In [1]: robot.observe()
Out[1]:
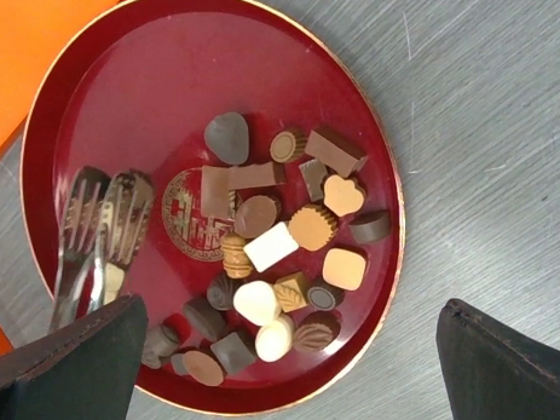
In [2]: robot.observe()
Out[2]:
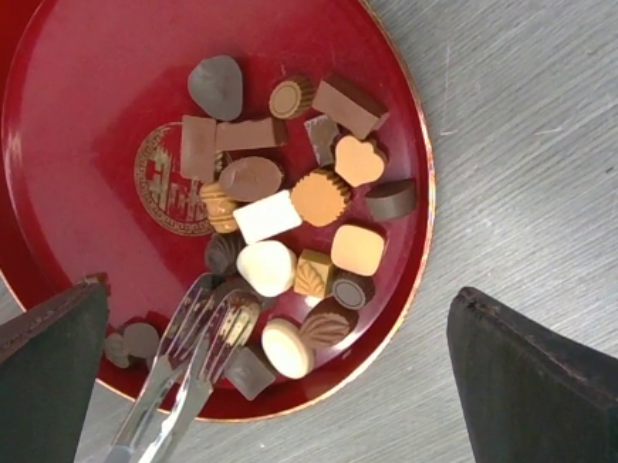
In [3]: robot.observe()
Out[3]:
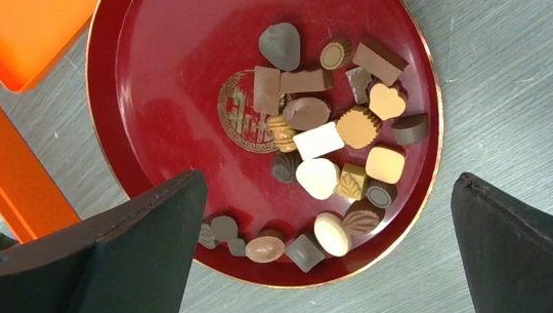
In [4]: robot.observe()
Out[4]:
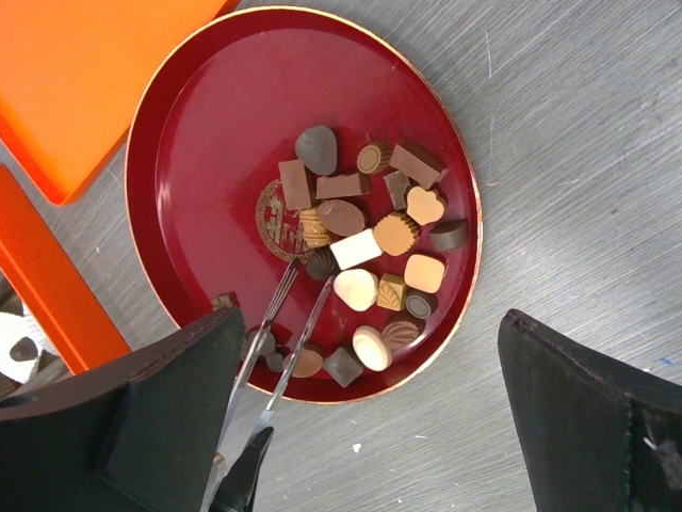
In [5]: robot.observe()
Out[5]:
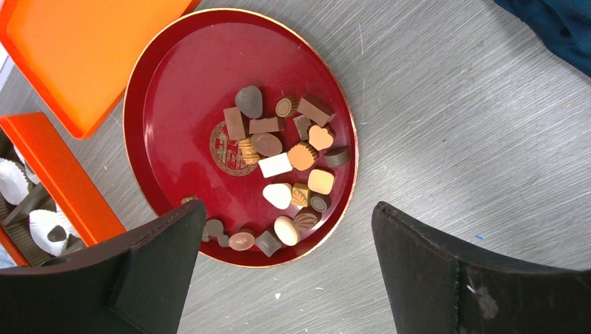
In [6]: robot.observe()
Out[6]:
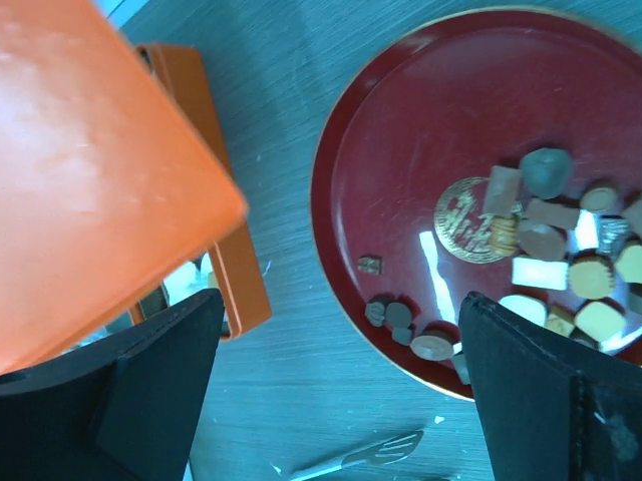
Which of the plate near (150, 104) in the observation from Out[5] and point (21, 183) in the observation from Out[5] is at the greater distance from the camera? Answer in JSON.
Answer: {"value": "point (21, 183) in the observation from Out[5]"}
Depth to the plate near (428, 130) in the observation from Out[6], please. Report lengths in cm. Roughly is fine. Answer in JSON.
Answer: {"value_cm": 35}
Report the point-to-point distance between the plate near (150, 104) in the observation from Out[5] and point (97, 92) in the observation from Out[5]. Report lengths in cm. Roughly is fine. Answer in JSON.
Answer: {"value_cm": 9}
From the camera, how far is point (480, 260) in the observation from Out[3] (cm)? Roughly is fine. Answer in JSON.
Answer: {"value_cm": 12}
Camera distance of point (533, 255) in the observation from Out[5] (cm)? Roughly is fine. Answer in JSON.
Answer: {"value_cm": 29}
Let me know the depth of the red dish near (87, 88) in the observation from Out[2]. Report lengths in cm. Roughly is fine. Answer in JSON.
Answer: {"value_cm": 37}
